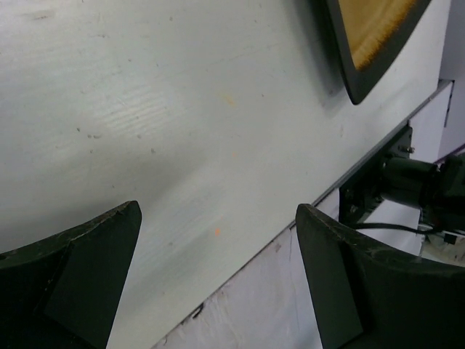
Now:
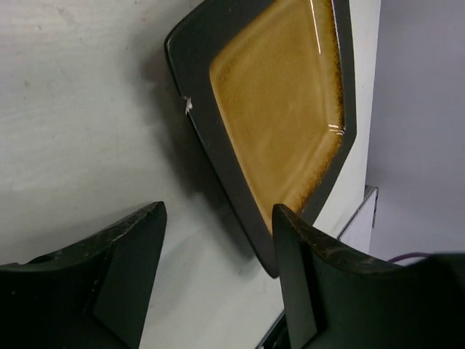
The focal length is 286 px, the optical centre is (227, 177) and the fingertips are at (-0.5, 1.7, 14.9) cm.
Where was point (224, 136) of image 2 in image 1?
out of view
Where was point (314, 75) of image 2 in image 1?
out of view
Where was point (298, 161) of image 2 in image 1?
[376, 7]
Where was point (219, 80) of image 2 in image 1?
out of view
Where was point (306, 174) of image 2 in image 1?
[383, 21]
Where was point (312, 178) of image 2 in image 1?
[389, 25]
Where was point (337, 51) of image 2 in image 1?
out of view
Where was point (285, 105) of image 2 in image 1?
out of view
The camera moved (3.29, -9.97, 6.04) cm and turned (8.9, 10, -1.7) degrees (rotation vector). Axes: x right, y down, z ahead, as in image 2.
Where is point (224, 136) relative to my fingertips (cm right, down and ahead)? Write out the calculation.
Match in image 1: out of view, so can't triangulate
Depth ≈ 15.1 cm
Right of the camera = (x − centre x) × depth / focal length = (224 − 227) × 15.1 / 286 = -0.2 cm
Down from the camera = (y − centre y) × depth / focal length = (136 − 177) × 15.1 / 286 = -2.2 cm
From the fingertips = (right, down, depth) − fingertips = (-0.2, -2.2, 15.1) − (-0.5, 1.7, 14.9) = (0.3, -3.9, 0.2) cm
Would closing now pinch that exact spot? no
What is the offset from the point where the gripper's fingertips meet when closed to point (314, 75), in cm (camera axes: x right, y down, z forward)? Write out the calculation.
Match in image 1: out of view, so can't triangulate
Depth ≈ 24.8 cm
Right of the camera ≈ 7.7 cm
Down from the camera ≈ -8.9 cm
From the fingertips = (right, down, depth) − fingertips = (7.7, -8.9, 24.8) − (-0.5, 1.7, 14.9) = (8.2, -10.6, 9.9) cm
Would closing now pinch that exact spot? no
